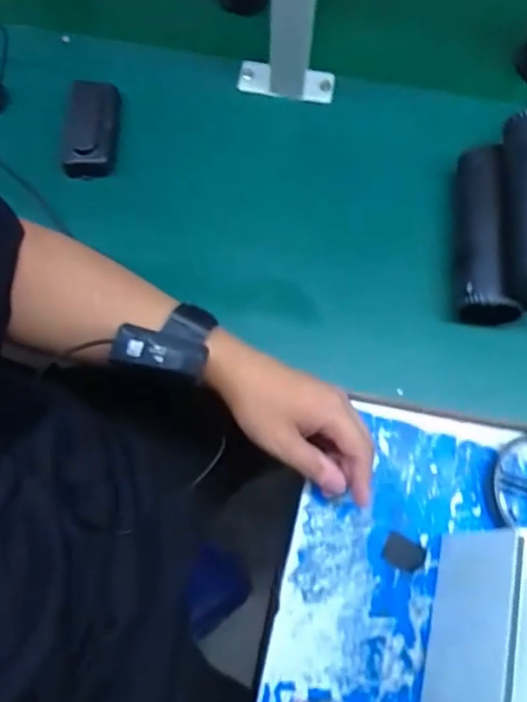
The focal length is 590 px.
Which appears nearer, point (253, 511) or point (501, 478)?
point (501, 478)

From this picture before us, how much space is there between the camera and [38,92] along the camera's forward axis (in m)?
0.637

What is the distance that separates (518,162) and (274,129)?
0.813ft

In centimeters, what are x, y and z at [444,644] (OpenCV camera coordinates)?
(14.3, 23.2, 48.0)

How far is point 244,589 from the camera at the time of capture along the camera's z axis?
115.0cm

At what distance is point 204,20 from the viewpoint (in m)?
0.662

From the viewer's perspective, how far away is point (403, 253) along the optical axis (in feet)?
1.885

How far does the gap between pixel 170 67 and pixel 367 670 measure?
2.019ft

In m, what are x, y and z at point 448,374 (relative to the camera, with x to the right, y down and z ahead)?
(0.166, 0.021, 0.529)

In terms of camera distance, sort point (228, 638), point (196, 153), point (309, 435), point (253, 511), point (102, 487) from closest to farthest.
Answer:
point (309, 435) < point (102, 487) < point (196, 153) < point (253, 511) < point (228, 638)

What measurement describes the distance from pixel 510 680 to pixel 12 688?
313 mm

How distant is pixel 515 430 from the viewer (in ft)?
1.680

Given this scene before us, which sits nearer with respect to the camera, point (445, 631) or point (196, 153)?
point (445, 631)

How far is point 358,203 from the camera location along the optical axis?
0.597 meters

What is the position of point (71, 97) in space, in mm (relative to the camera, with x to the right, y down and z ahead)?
(-196, -260, 585)

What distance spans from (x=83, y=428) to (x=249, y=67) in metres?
0.405

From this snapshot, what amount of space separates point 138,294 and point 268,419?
0.484 feet

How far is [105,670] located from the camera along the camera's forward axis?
0.486 meters

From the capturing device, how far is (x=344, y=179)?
1.978ft

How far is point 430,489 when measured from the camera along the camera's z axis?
0.511 metres

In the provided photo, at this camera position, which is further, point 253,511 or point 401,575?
point 253,511

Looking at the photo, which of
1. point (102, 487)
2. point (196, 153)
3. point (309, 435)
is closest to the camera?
point (309, 435)

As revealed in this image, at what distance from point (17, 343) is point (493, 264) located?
0.412 metres
